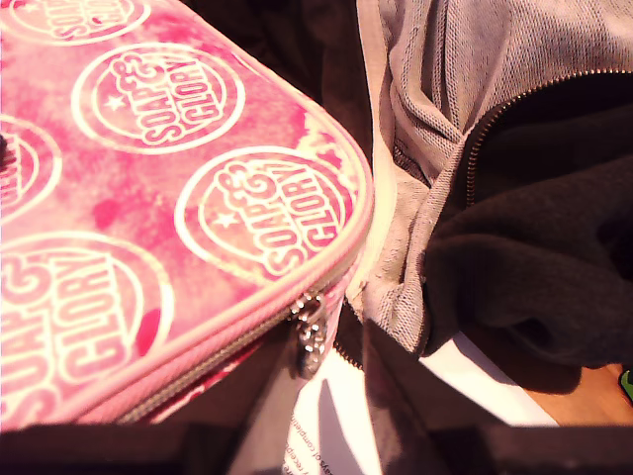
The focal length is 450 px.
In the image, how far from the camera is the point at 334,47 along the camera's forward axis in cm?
29.1

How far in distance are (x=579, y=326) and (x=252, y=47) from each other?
286 mm

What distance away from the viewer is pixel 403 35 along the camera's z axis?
0.853 ft

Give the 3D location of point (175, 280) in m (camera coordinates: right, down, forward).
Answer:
(-0.036, 0.010, 0.109)

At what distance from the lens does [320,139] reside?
158 mm

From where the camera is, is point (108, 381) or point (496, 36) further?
point (496, 36)

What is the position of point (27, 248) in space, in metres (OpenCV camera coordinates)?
(-0.070, 0.002, 0.107)

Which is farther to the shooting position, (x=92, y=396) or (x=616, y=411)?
(x=616, y=411)

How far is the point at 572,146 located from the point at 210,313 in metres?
0.190

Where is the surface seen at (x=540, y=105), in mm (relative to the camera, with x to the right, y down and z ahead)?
(105, -65, 217)

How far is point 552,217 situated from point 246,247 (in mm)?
134

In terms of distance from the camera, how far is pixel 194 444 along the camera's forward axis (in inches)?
2.17

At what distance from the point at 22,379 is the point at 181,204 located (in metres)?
0.056

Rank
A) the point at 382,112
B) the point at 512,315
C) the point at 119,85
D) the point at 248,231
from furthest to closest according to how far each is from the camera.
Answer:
the point at 382,112
the point at 512,315
the point at 119,85
the point at 248,231

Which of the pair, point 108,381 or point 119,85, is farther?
point 119,85

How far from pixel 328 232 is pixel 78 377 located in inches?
2.86

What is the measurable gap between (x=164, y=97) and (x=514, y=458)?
0.147 meters

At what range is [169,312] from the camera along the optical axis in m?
0.103

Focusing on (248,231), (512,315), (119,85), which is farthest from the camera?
(512,315)

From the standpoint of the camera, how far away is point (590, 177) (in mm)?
196

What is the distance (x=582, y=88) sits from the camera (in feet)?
0.684

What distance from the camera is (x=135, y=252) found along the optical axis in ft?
0.366

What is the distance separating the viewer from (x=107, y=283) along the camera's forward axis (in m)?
0.104
